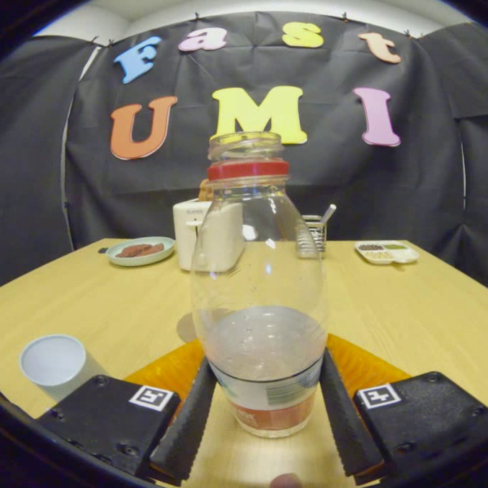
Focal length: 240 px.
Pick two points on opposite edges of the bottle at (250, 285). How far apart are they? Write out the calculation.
Actual size ≈ 5.5 cm
Opposite edges: (192, 290), (323, 280)
Size in the image = √((323 - 192)² + (290 - 280)²) = 131 px
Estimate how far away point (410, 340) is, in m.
0.242
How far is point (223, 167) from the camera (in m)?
0.086
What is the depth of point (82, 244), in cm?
90.6
